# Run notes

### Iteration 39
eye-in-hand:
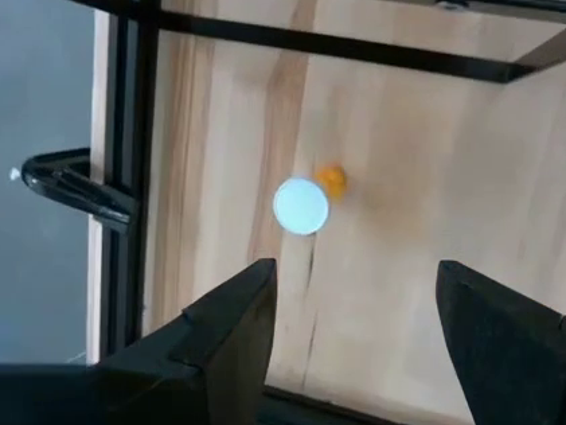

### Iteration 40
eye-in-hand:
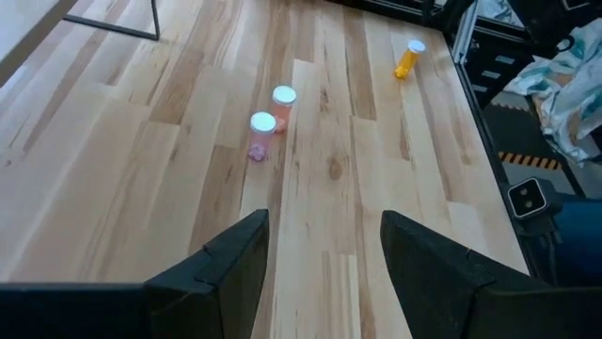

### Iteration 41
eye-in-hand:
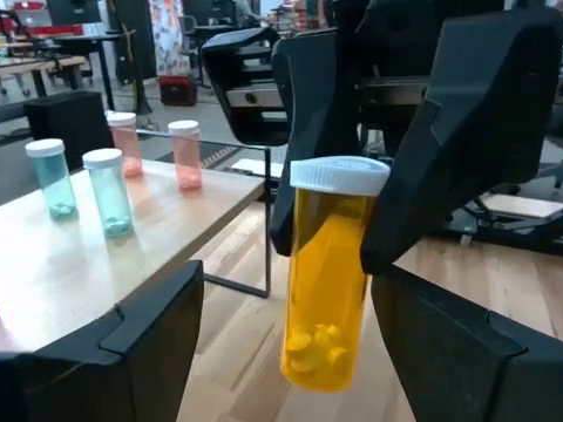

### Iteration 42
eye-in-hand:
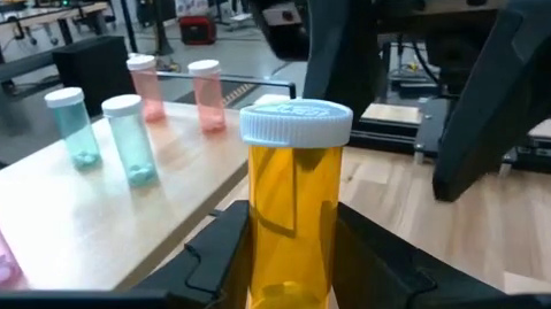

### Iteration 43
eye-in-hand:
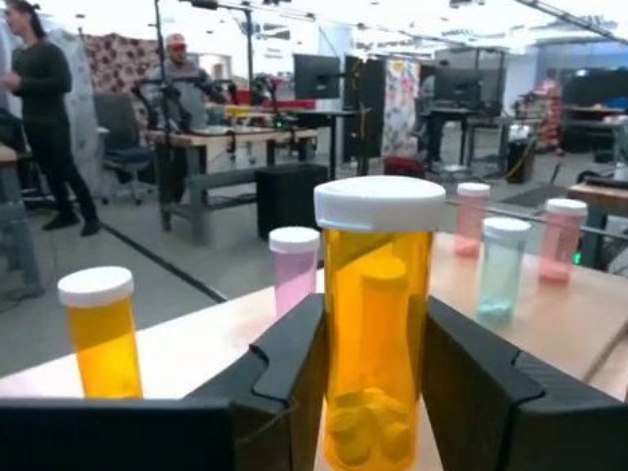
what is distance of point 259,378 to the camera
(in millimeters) 64 millimetres
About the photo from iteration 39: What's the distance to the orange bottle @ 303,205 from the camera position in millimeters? 197 millimetres
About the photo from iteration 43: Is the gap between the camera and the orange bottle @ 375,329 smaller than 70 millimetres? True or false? false
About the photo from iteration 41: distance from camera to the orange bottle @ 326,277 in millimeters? 101 millimetres
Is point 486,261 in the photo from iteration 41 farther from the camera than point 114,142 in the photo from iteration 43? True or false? false
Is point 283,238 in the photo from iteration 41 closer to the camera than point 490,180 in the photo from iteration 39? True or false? true
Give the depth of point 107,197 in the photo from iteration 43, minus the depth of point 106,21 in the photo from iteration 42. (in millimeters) 554 millimetres
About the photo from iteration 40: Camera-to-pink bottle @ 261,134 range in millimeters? 325 millimetres
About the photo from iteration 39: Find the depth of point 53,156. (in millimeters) 302 millimetres
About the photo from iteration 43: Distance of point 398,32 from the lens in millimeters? 5039 millimetres
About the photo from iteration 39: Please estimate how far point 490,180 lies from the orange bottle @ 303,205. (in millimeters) 105 millimetres
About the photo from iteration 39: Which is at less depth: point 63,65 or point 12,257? point 63,65
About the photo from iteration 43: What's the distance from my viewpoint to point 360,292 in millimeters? 87 millimetres
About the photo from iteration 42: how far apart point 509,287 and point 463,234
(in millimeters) 74 millimetres
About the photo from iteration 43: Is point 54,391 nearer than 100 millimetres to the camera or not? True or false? false
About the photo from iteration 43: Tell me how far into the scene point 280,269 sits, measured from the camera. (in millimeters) 229 millimetres
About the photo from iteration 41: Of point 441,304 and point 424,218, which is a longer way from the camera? point 424,218
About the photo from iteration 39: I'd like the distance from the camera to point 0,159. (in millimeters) 1400 millimetres
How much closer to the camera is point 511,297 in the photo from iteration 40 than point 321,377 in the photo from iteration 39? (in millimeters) 230 millimetres
